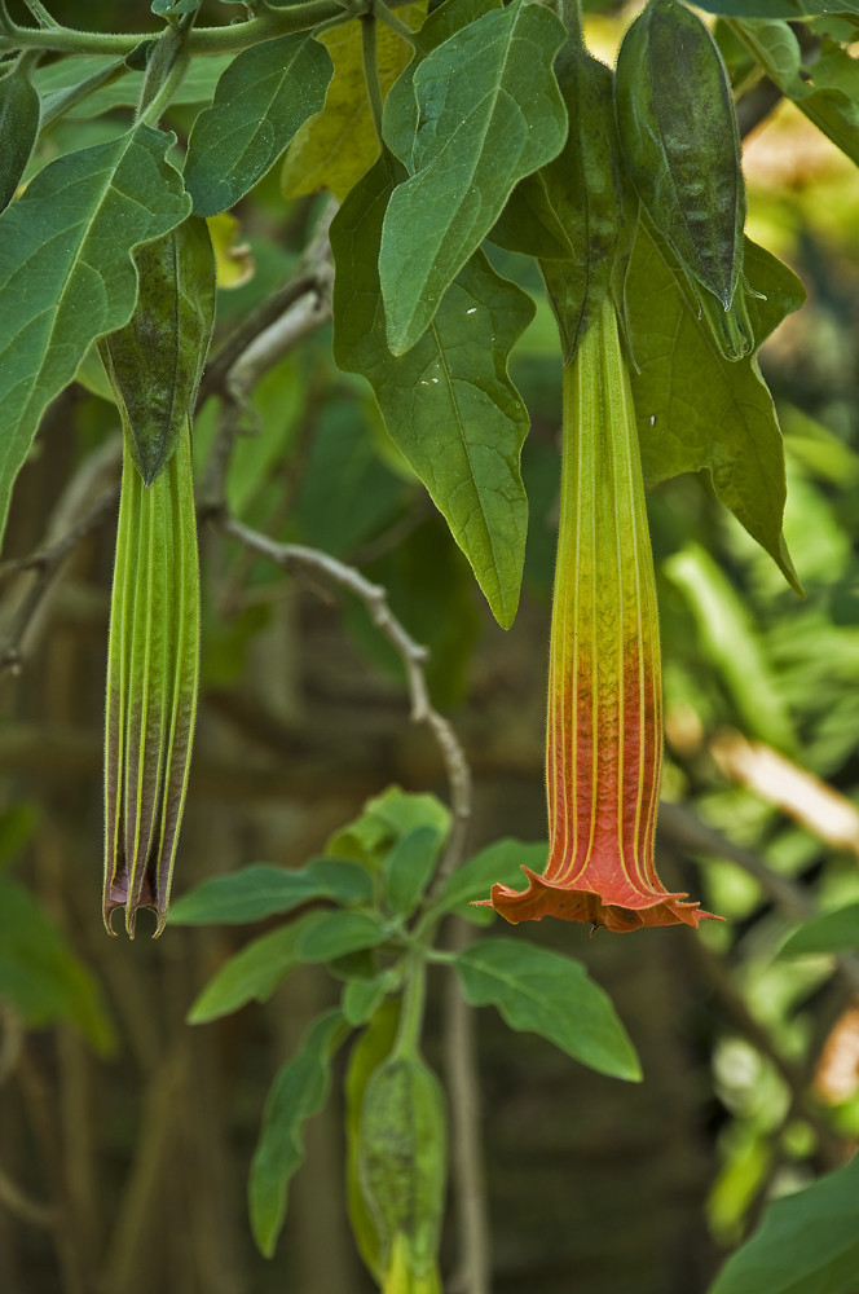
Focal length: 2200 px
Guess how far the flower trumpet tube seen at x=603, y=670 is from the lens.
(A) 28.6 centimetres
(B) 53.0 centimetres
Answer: (B)
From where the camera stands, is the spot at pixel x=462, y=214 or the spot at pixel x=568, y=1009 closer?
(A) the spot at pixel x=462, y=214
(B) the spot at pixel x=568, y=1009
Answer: (A)
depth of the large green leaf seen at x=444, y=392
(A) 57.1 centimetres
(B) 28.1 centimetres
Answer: (A)
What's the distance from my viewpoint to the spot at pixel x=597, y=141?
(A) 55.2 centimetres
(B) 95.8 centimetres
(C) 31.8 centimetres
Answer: (A)
